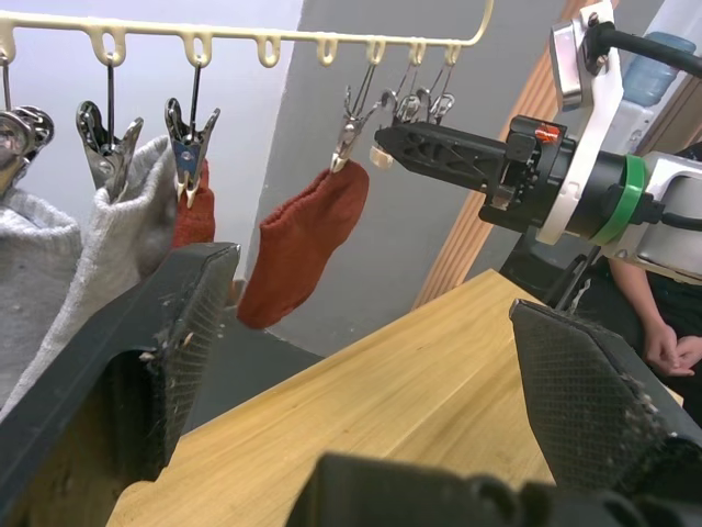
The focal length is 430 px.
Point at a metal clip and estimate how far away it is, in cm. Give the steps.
Pixel: (199, 142)
Endpoints: (167, 129), (209, 141)
Size in pixels = sqrt((209 - 167)**2 + (141 - 129)**2) = 44 px
Real size ~ 1.7 cm
Distance from the camera = focal length * real size / size in pixels = 430 * 1.7 / 44 = 16.6 cm
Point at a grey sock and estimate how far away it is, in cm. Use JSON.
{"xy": [40, 238], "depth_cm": 14.8}
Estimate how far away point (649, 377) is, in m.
0.069
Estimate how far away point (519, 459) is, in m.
0.346
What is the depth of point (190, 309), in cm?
6.8
